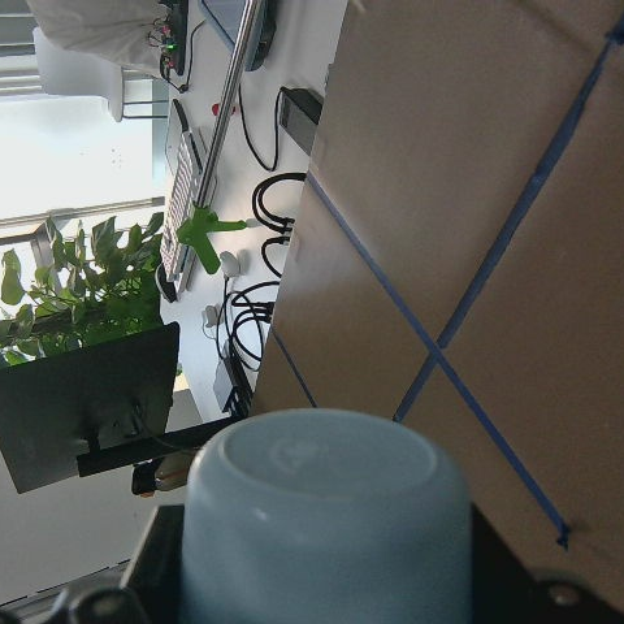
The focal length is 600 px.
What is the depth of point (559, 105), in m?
0.335
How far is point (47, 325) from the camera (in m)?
2.962
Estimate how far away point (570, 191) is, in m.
0.340
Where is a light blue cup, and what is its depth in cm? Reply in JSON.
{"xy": [328, 514], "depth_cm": 11.0}
